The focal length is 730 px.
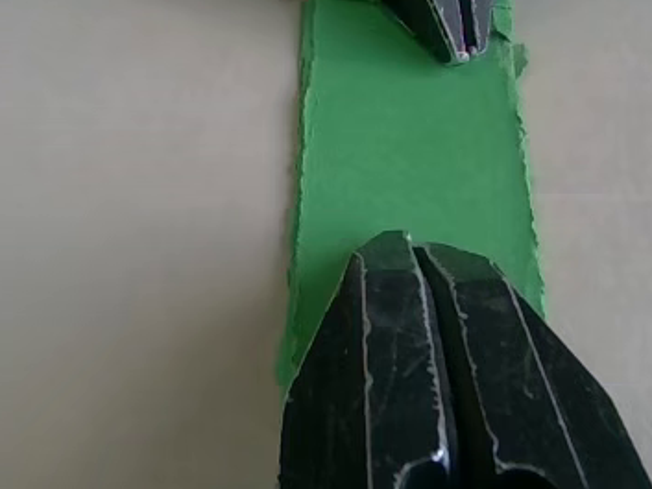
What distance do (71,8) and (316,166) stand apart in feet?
0.18

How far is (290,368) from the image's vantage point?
10.1 cm

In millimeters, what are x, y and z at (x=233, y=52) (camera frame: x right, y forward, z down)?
(-16, 124, -33)

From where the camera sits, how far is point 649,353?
0.10m

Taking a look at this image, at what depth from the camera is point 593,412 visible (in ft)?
0.21

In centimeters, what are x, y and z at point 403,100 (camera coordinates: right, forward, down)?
(1.3, 11.9, -2.4)

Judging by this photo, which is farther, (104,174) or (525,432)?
(104,174)

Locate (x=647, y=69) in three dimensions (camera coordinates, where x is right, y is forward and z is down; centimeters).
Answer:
(5.7, 12.2, -3.1)

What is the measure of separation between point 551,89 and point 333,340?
70 millimetres

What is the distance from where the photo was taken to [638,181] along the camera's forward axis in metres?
0.11

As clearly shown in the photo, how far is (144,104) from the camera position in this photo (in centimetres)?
11.9

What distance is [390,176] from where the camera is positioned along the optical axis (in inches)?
4.45

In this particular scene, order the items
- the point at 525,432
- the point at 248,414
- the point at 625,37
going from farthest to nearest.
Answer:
the point at 625,37 → the point at 248,414 → the point at 525,432

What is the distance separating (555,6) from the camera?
0.13 m

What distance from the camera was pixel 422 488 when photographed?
0.06 m

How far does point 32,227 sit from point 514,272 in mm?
72

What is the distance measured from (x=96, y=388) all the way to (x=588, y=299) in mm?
69

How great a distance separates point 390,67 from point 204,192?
0.126 ft

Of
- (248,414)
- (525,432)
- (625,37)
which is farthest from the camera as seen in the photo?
(625,37)

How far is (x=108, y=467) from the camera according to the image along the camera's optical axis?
9.4 cm

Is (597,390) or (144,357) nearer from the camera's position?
(597,390)

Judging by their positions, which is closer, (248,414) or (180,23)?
(248,414)

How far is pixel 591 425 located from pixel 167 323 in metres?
0.06
